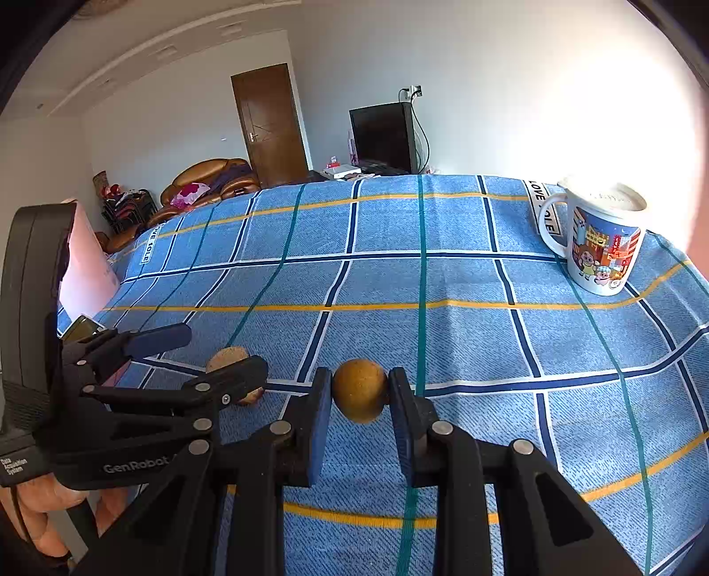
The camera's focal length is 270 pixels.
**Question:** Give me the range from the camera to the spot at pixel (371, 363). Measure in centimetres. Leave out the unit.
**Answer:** 11.8

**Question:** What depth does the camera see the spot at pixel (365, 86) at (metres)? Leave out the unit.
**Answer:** 1.638

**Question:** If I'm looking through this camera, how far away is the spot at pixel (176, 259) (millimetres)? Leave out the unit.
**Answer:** 354

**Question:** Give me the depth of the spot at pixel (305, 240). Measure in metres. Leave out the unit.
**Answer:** 0.308

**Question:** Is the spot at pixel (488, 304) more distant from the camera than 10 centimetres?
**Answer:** yes

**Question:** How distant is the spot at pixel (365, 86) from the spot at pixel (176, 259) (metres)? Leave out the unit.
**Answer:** 2.123

